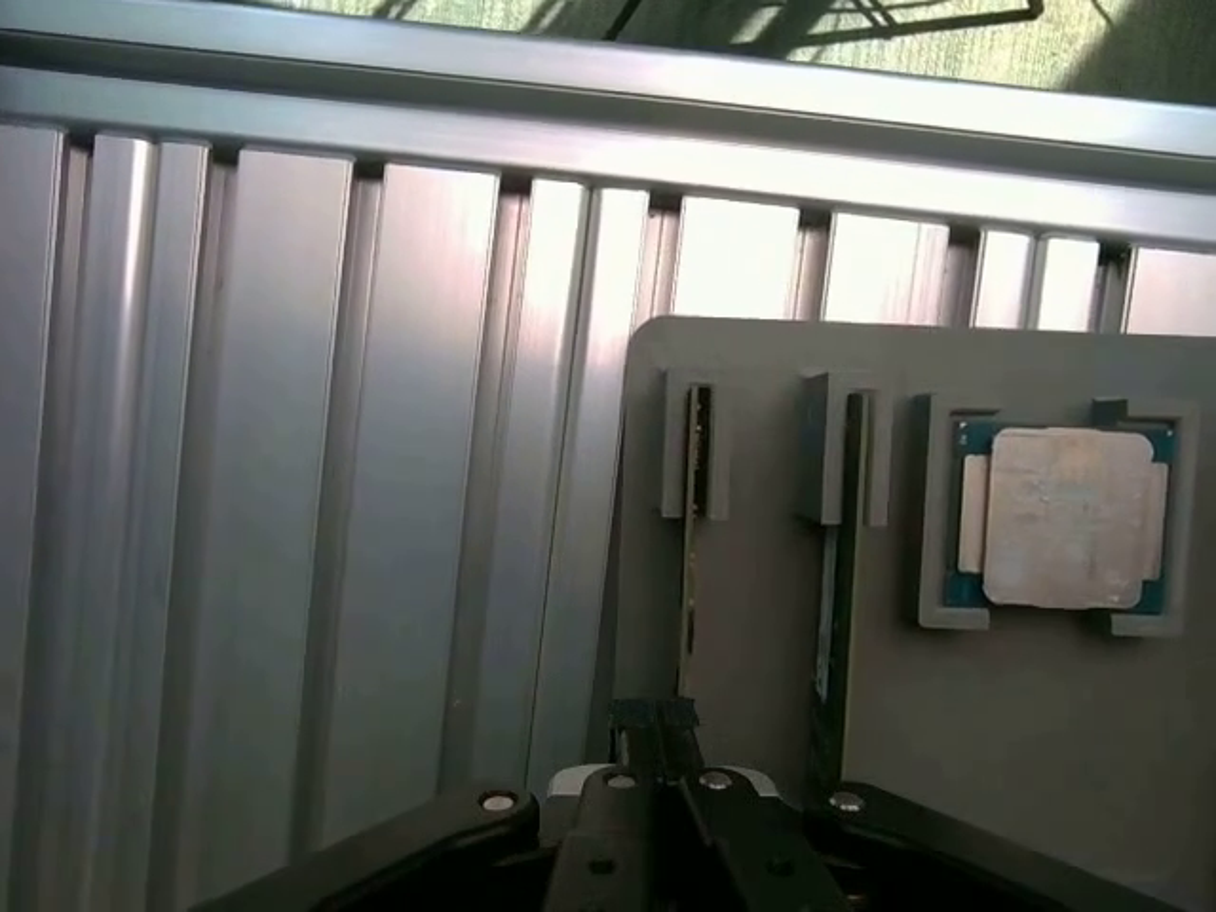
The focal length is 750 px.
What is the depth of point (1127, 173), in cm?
19.7
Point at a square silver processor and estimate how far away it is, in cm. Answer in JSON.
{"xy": [1070, 498], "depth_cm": 17.7}
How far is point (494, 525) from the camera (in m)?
0.201
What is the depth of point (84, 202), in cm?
20.2
